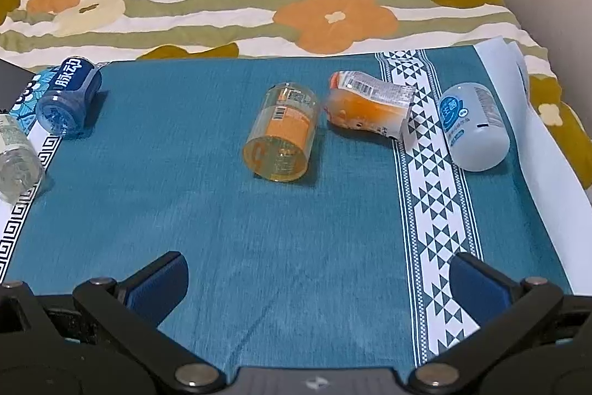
Which side of the blue cup seen at <69, 95> do I nudge, left or right, so it ends up farther from the middle of the image?
Answer:
Right
Answer true or false: the blue cup seen at <69, 95> is to the left of the crumpled orange cup seen at <367, 107>.
Answer:
True
To push the white-blue cup seen at <472, 127> out of the shot without it ever being centred, should the camera turn left or right?
Answer:
Left
If a curtain were drawn across the photo starting from the right edge, would the white-blue cup seen at <472, 127> be hidden before the centre is?
Answer:
Yes
